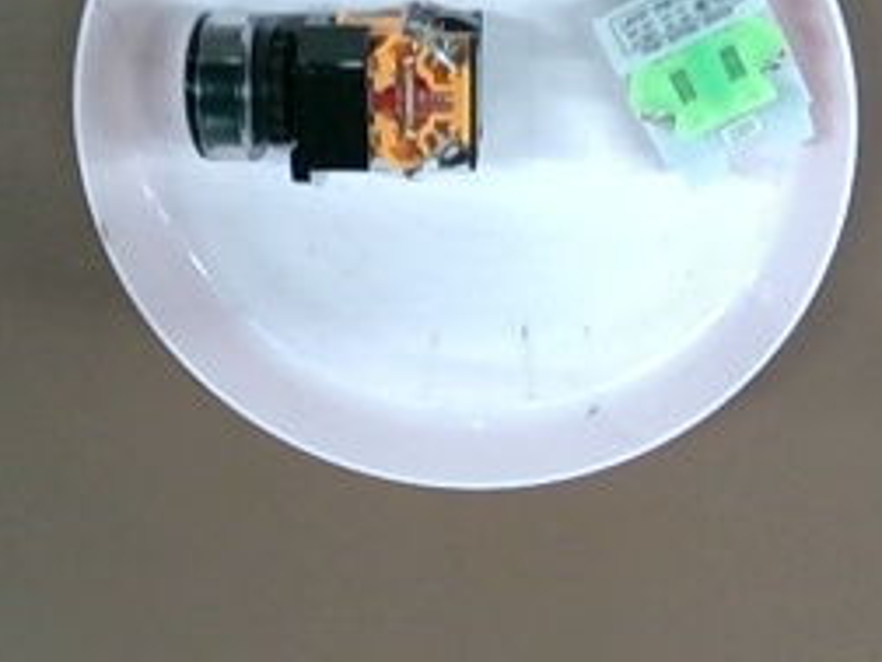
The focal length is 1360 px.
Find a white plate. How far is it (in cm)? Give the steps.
Location: (537, 316)
Edge pixels: (75, 110), (855, 110)
Size in pixels = 855 - 75 = 780 px
Actual size ≈ 18.5 cm
Depth = focal length * actual size / size in pixels = 1360 * 18.5 / 780 = 32.3 cm
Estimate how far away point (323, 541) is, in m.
0.382
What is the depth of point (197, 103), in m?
0.309
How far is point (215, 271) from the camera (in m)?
0.353
